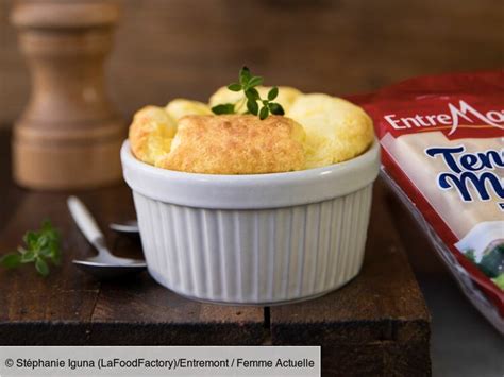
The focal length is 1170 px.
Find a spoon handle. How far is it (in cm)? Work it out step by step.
Location: (84, 220)
Opposite edges: (69, 196), (99, 243)
Span in pixels = √((99 − 69)² + (243 − 196)²) = 56 px
Physical span ≈ 2.6 cm
Depth = focal length × physical span ÷ span in pixels = 1170 × 2.6 ÷ 56 = 54.3 cm
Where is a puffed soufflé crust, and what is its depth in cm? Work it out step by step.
Location: (250, 135)
Opposite edges: (129, 137), (373, 131)
Span in pixels = √((373 − 129)² + (137 − 131)²) = 244 px
Physical span ≈ 9.7 cm
Depth = focal length × physical span ÷ span in pixels = 1170 × 9.7 ÷ 244 = 46.5 cm
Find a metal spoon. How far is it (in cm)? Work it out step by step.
Location: (98, 241)
Opposite edges: (67, 200), (120, 275)
Span in pixels = √((120 − 67)² + (275 − 200)²) = 92 px
Physical span ≈ 4.0 cm
Depth = focal length × physical span ÷ span in pixels = 1170 × 4.0 ÷ 92 = 50.9 cm
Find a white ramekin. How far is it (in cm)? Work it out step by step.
Location: (253, 228)
Opposite edges: (140, 230), (366, 226)
Span in pixels = √((366 − 140)² + (230 − 226)²) = 226 px
Physical span ≈ 8.9 cm
Depth = focal length × physical span ÷ span in pixels = 1170 × 8.9 ÷ 226 = 46.1 cm
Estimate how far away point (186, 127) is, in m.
0.459
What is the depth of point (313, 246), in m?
0.462
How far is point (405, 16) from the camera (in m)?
0.737
